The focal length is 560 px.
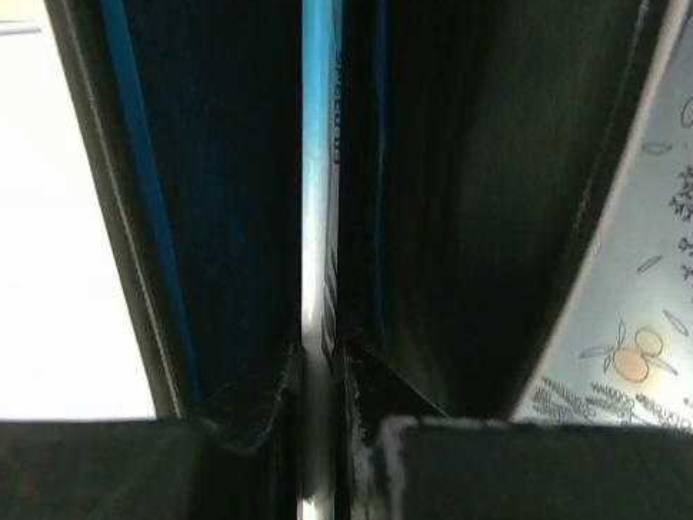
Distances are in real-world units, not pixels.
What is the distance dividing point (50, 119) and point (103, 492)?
975 millimetres

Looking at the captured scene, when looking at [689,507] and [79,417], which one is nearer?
[689,507]

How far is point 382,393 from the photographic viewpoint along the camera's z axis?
0.288 ft

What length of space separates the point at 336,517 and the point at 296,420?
21mm

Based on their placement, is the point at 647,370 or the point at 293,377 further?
the point at 647,370

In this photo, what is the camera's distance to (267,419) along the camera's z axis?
0.076 metres

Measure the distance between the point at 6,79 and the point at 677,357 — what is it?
0.969 metres

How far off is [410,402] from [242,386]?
0.027m

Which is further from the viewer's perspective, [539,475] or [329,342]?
[329,342]

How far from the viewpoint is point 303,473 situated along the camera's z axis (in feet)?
0.367

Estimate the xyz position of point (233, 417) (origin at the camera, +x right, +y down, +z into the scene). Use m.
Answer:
(-0.016, 0.022, 0.077)

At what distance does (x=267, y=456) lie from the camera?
2.66 inches

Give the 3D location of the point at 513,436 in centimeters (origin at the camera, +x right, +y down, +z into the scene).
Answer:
(1.0, 1.0, 3.3)

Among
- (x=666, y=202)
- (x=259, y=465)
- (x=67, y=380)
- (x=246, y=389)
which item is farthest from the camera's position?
(x=67, y=380)

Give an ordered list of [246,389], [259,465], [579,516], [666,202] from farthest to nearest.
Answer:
1. [666,202]
2. [246,389]
3. [259,465]
4. [579,516]

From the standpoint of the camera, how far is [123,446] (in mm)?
33

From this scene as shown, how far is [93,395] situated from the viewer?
85.8 cm

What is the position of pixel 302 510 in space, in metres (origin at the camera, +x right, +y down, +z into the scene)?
(-0.009, 0.049, 0.109)

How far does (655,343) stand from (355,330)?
94 mm

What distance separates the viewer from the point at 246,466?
5.2 cm

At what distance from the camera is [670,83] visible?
0.138m

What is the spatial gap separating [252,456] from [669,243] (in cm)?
13.5

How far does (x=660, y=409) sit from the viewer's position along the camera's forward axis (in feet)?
0.540
